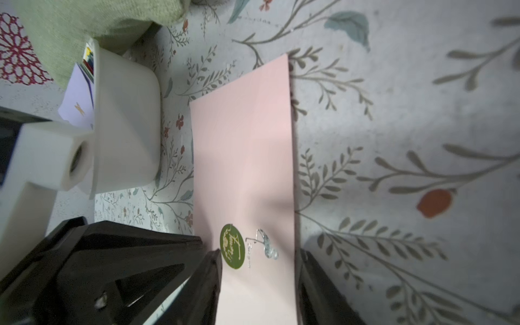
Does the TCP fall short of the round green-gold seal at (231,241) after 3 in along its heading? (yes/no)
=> No.
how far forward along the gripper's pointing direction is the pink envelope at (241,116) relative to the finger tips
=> 6.7 cm.
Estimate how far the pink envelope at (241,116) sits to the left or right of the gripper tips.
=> 1.3 cm to the left.
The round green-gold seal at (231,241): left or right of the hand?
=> Left.
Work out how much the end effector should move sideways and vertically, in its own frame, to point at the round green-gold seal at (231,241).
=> 2.0 cm to the left, 2.4 cm down.
